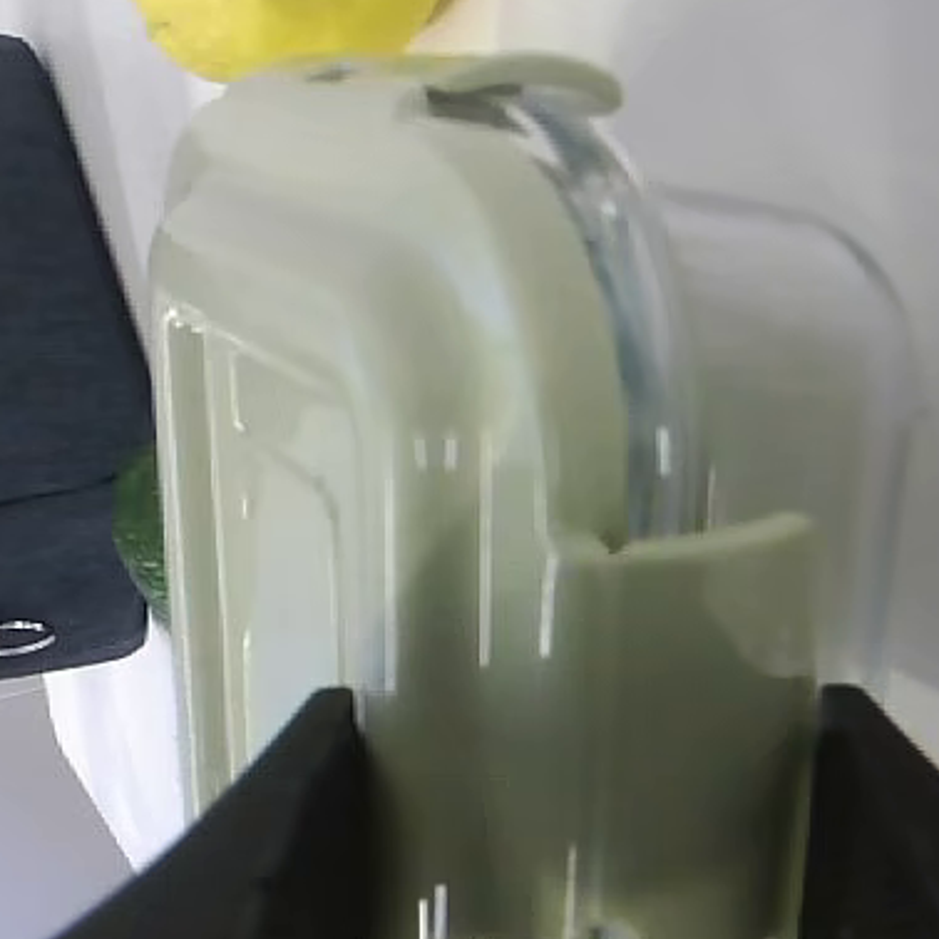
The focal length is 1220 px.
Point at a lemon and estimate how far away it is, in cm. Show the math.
Pixel: (227, 18)
Opposite edges: (147, 22), (426, 22)
Size in the image = 426 − 147 = 279 px
Actual size ≈ 4.6 cm
Distance = focal length × actual size ÷ size in the image = 1220 × 4.6 ÷ 279 = 20.1 cm
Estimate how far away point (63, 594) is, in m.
0.43
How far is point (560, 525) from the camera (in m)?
0.09
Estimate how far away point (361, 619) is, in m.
0.11
